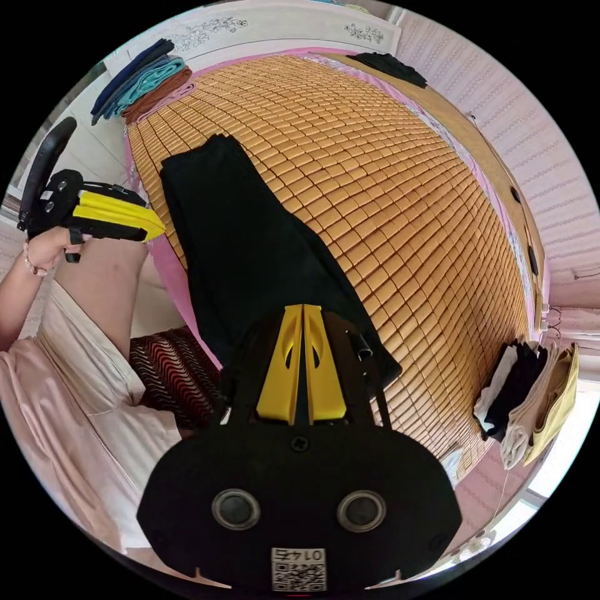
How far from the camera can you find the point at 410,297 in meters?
0.278

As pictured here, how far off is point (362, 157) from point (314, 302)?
1.127 ft

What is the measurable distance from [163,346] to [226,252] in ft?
1.346

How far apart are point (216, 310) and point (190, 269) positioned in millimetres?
80

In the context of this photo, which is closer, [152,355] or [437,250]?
[437,250]

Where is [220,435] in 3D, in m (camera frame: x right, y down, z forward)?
(-0.027, 0.042, 0.045)

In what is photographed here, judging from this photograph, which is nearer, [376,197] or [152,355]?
[376,197]

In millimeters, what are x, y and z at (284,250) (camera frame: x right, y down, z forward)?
(-26, -85, 254)

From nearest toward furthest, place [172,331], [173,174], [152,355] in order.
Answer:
[173,174], [152,355], [172,331]

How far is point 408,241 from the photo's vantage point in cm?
28.9

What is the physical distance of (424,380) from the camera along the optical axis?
280 mm

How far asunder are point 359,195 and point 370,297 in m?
0.196

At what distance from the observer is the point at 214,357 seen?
0.271 m

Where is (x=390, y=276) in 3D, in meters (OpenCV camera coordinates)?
(0.154, -0.053, 0.278)

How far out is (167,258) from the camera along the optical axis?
0.249 m

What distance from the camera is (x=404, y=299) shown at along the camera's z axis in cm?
27.8

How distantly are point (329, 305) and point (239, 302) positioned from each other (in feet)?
0.432

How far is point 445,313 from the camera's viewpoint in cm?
28.7

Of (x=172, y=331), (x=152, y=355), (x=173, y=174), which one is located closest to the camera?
(x=173, y=174)

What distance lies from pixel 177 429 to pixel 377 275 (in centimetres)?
46.0

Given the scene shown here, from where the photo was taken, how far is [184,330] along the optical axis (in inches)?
23.69

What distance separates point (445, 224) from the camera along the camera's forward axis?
0.303 metres
